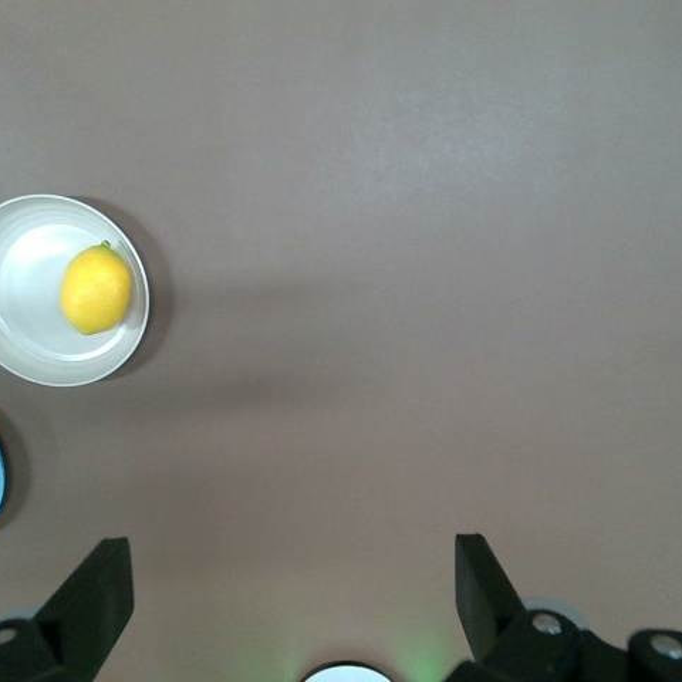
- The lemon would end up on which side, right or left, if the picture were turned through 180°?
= right
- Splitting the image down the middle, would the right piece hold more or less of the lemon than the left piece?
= less
